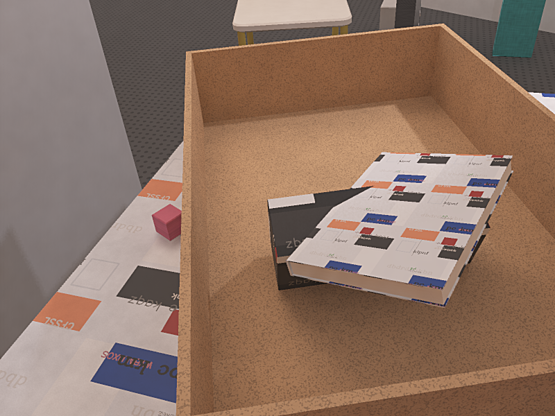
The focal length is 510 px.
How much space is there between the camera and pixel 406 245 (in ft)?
1.373

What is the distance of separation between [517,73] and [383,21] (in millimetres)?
728

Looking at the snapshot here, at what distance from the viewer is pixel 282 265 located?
48.4 centimetres

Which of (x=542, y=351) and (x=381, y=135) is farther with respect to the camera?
(x=381, y=135)

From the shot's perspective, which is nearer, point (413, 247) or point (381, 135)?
point (413, 247)

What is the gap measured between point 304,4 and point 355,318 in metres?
1.743

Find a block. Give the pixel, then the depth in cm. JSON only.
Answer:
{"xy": [168, 222], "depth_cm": 58.8}

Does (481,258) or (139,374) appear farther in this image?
(481,258)

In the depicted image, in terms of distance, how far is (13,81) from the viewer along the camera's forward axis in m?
0.838

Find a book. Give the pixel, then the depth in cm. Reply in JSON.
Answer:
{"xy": [406, 226], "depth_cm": 44.2}

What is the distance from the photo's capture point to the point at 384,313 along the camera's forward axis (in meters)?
0.494

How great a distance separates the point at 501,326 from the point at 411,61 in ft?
1.579

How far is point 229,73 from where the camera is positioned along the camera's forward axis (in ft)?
2.562

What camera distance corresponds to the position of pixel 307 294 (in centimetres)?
52.0

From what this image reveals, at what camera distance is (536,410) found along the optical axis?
33.0 cm

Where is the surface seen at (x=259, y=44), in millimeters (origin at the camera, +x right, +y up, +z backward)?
(-27, 247, -763)

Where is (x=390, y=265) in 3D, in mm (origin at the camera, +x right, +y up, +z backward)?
(90, -46, -403)

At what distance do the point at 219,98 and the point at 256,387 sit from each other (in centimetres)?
49.8

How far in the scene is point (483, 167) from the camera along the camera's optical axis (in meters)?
0.491
